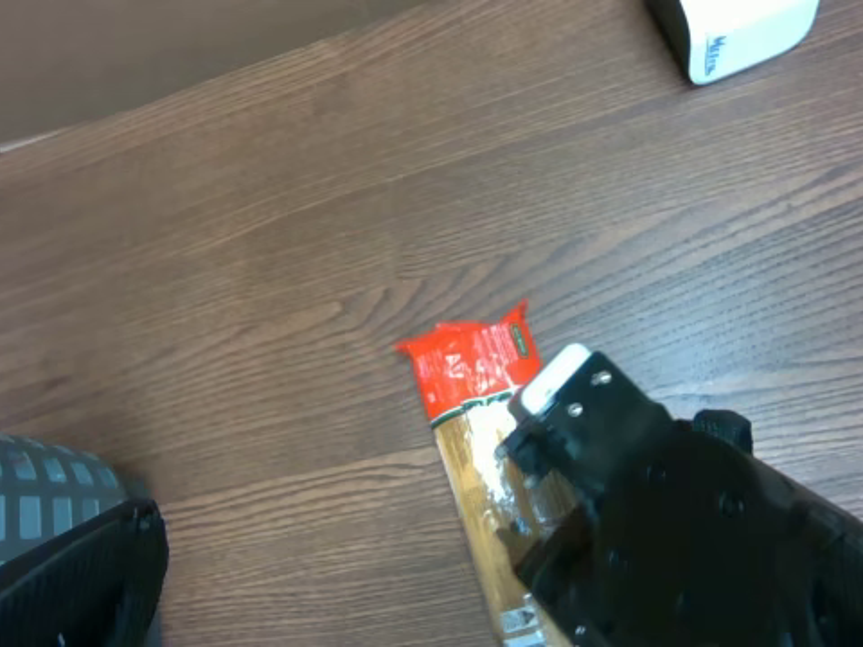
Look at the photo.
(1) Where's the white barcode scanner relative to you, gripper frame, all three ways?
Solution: right: 17.6 centimeters, then up: 7.6 centimeters, then forward: 36.6 centimeters
